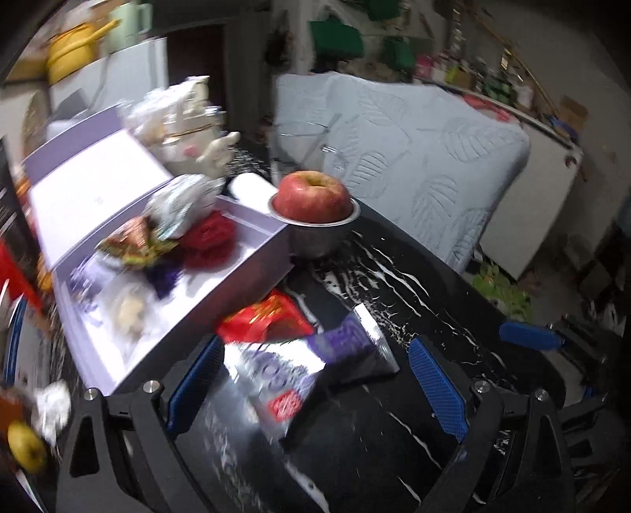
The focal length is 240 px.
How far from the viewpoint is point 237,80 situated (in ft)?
8.350

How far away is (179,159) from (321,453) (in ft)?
1.293

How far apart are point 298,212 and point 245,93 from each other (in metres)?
3.442

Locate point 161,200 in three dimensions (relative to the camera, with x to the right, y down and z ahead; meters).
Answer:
(-0.158, -0.068, 0.207)

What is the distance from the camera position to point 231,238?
24.6 cm

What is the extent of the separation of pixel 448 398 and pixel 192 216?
251mm

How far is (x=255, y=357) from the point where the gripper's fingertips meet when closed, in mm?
43

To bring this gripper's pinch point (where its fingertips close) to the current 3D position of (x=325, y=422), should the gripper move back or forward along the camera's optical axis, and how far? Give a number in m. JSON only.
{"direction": "forward", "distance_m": 0.020}

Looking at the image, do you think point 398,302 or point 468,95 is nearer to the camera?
point 398,302

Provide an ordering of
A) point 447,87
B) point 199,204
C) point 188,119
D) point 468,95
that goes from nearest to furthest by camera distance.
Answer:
1. point 199,204
2. point 188,119
3. point 468,95
4. point 447,87

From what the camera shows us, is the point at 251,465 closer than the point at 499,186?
Yes

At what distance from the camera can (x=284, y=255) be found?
235mm

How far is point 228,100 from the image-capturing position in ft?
9.545

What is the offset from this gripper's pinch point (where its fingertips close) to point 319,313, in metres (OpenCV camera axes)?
(0.005, 0.008, 0.090)

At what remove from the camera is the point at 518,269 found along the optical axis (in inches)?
44.99

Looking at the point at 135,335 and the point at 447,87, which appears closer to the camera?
the point at 135,335

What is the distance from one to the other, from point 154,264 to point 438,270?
337 mm

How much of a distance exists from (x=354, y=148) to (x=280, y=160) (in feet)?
0.767

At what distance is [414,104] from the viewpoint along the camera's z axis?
1.230 feet

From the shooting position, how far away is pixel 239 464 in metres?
0.123

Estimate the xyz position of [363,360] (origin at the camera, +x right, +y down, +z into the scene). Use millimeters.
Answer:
(34, 65, 159)

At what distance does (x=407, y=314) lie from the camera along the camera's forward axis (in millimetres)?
221

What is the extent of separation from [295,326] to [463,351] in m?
0.160

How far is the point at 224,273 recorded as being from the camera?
246 millimetres

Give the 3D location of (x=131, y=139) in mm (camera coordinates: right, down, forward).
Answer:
(-330, -231, 297)

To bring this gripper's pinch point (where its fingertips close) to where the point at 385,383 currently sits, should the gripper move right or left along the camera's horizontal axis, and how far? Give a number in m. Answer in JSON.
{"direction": "right", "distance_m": 0.057}

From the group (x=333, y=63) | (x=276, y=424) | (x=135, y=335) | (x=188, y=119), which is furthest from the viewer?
(x=333, y=63)
